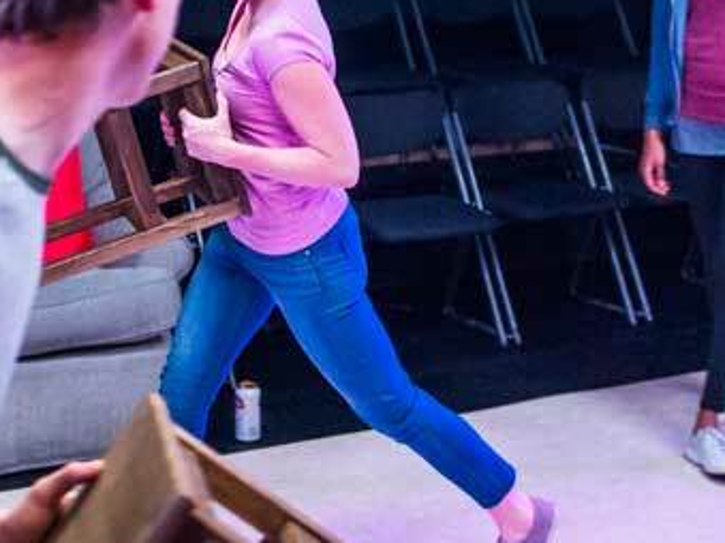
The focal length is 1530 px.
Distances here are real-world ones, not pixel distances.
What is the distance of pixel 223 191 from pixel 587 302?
304 centimetres

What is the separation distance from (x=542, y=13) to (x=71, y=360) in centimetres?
335

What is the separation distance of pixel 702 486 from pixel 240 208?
5.63 feet

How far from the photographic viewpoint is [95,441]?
391 centimetres

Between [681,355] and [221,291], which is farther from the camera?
[681,355]

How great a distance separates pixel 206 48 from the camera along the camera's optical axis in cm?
591

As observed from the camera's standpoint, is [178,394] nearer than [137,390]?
Yes

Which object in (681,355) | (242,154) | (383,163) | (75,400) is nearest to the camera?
(242,154)

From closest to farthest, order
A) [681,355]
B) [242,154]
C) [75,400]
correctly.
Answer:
[242,154] < [75,400] < [681,355]

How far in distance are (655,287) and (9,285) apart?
16.2 feet

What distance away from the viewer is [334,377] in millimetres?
2987

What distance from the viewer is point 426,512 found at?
12.2ft

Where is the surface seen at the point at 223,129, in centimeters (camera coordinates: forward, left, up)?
(271, 25, 25)

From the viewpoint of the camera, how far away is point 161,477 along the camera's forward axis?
1.15 metres

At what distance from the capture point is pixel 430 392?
15.1 ft

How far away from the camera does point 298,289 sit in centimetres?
286

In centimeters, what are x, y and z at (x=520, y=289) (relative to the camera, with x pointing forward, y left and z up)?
(579, -59, -7)

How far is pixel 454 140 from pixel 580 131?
950 mm

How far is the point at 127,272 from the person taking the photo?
3972 millimetres

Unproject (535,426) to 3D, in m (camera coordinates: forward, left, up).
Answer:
(4.31, -0.48, -0.43)

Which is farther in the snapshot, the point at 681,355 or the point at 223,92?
the point at 681,355

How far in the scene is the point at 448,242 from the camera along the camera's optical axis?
5.94 metres

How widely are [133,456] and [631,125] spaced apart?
16.4 ft
